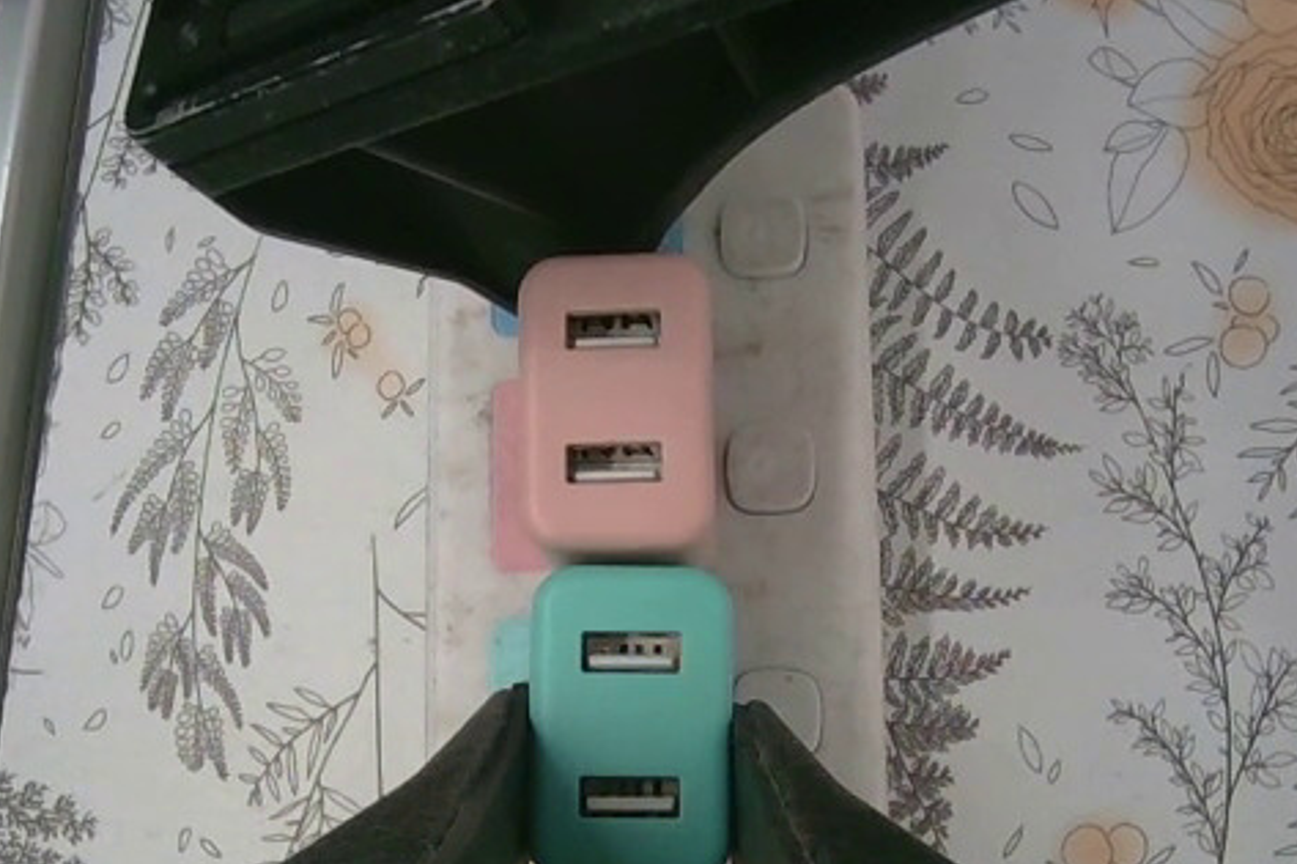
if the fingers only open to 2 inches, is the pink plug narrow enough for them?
Yes.
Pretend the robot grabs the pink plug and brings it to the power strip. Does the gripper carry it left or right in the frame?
Right.
